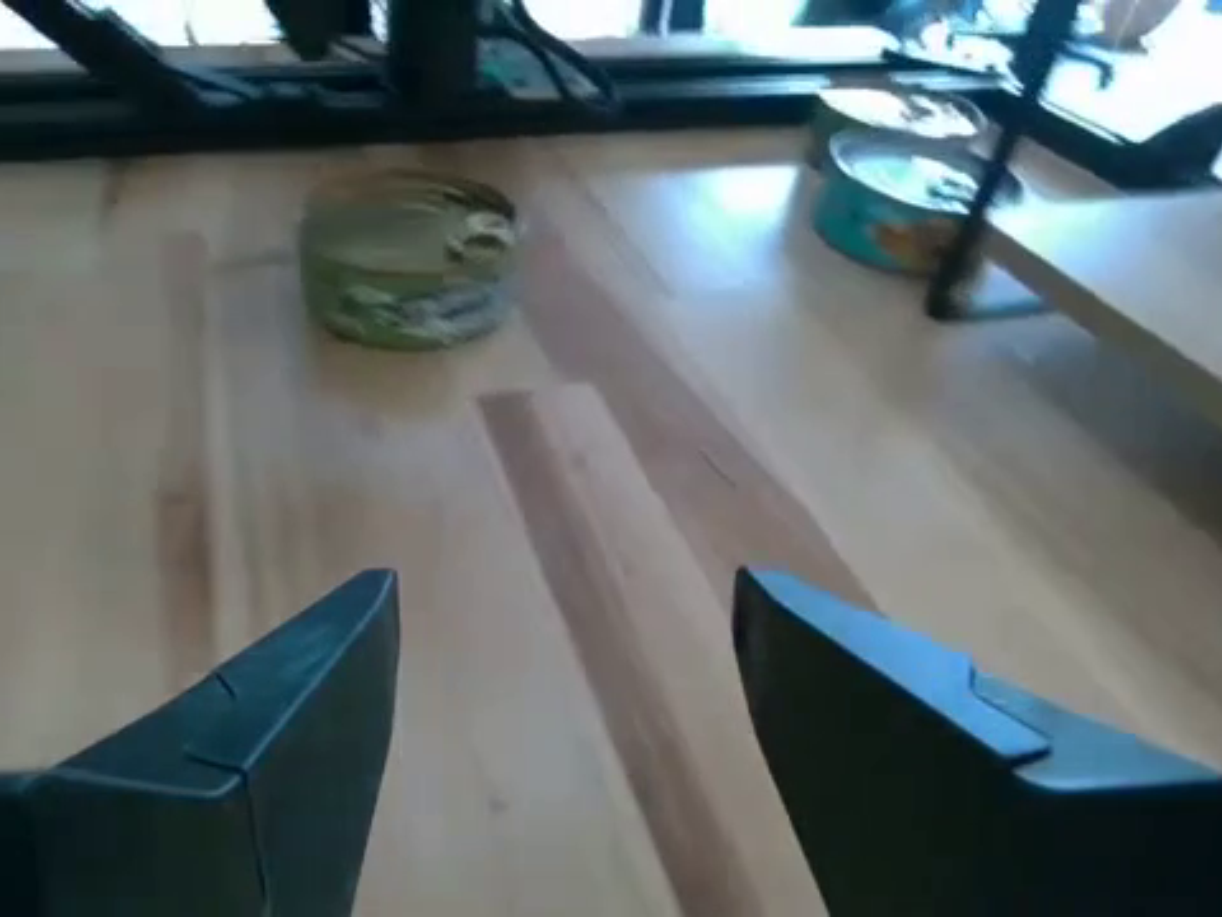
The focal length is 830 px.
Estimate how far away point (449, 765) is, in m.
0.19
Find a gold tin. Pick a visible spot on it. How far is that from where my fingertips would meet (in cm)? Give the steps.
Where the fingertips would meet: at (579, 600), depth ≈ 10.9 cm
Gold tin: at (411, 255), depth ≈ 29.7 cm
Forward = object depth − fingertip depth = 29.7 − 10.9 = 18.8 cm
Right of the fingertips ≈ -4.2 cm
Down from the fingertips ≈ -9.2 cm
Straight-line distance = √(forward² + right² + down²) = √(18.8² + (-4.2)² + (-9.2)²) = 21.3 cm
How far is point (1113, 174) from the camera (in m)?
0.46
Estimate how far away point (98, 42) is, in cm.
37.6
